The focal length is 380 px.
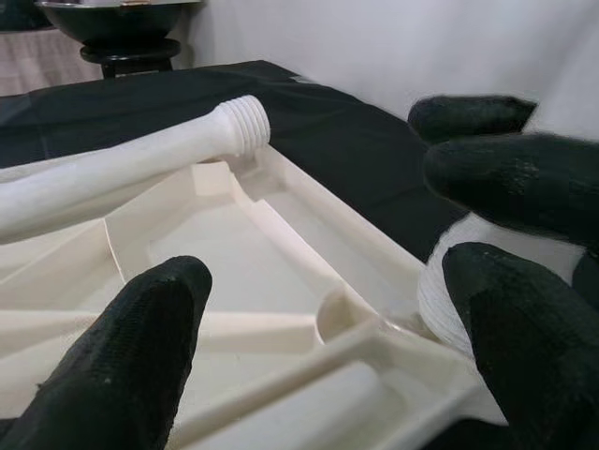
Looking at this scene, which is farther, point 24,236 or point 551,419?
point 24,236

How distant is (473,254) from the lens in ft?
0.299

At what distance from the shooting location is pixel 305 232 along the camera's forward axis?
0.307 m

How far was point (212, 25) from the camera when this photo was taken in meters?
0.951

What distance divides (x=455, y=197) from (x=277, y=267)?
0.180 meters

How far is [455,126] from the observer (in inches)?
5.30

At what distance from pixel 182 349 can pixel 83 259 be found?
0.222 meters

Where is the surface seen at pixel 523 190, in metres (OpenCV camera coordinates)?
(0.048, -0.008, 0.083)

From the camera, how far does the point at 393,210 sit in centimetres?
35.4

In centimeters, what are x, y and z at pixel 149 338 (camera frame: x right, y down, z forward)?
(-2.8, 2.1, 6.9)

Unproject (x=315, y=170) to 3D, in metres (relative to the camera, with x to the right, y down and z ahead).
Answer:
(0.013, -0.060, 0.409)

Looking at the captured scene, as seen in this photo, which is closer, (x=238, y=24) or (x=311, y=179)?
(x=311, y=179)

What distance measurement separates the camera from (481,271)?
85 mm

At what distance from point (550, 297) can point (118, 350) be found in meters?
0.077

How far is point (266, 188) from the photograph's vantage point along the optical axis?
0.353 meters

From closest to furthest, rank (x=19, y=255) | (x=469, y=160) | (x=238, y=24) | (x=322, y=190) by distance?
(x=469, y=160), (x=19, y=255), (x=322, y=190), (x=238, y=24)

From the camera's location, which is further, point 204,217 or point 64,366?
point 204,217

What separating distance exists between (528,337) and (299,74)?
0.773m

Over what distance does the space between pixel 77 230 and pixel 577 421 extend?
287 millimetres

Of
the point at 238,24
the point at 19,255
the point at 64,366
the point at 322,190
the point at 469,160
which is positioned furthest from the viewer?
the point at 238,24

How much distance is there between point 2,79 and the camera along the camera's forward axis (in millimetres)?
1095

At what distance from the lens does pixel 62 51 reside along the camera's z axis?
44.38 inches

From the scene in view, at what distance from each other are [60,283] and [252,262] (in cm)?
12.4
